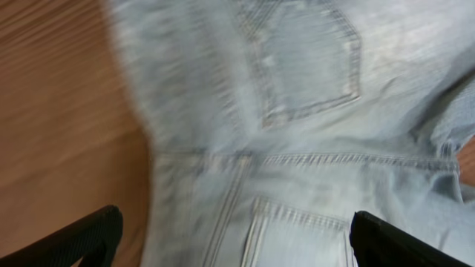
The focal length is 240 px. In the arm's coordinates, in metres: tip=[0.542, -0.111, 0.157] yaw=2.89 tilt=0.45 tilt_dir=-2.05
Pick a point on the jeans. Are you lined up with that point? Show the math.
Jeans: pixel (302, 96)
Where the gripper would land: (221, 163)
Gap right in the image ≈ 0.085 m
Gap up in the image ≈ 0.070 m
Image right, in the arm's axes = (cos(yaw), sin(yaw)) = (cos(2.89), sin(2.89)) = (-0.969, 0.249)
Image up, in the arm's axes = (-sin(yaw), cos(yaw)) = (-0.249, -0.969)
Move = gap right × image right + gap up × image up = 0.085 × (-0.969, 0.249) + 0.070 × (-0.249, -0.969) = (-0.100, -0.047) m
Goal = tip + move = (0.542, -0.111) + (-0.100, -0.047) = (0.442, -0.158) m
Distance to move = √((-0.100)² + (-0.047)²) = 0.110 m
Lined up (within 0.02 m)? 0.110 ≥ 0.02, so no
